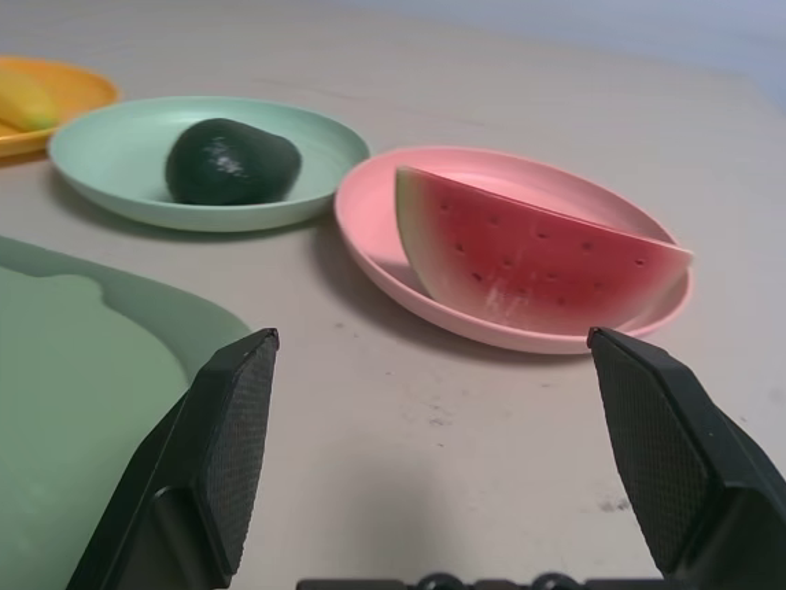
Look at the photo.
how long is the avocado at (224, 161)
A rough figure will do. It measures roughly 73 millimeters.
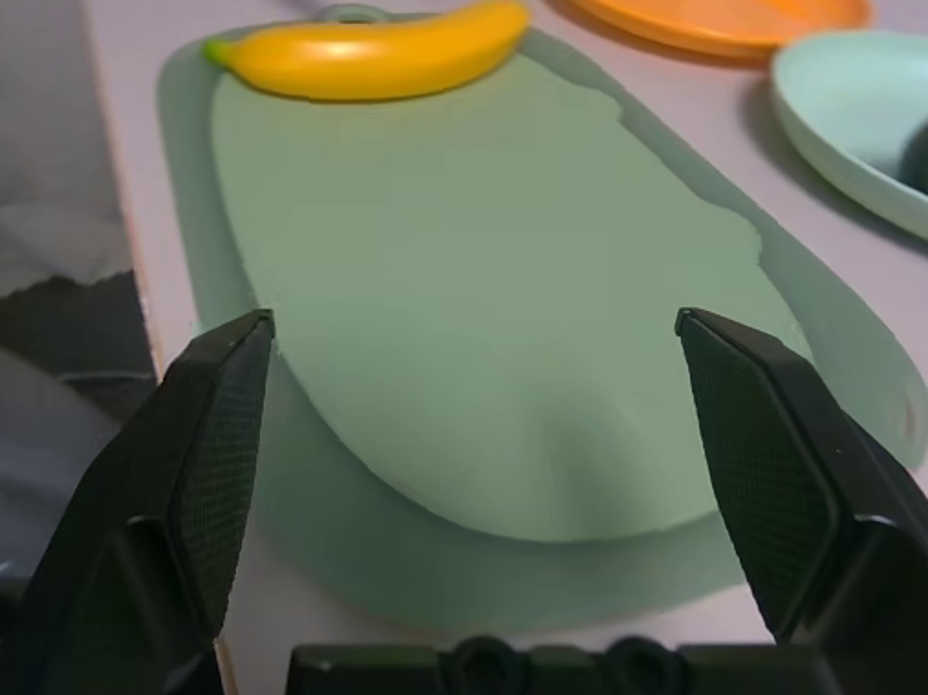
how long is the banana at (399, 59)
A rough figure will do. It measures roughly 135 millimeters.
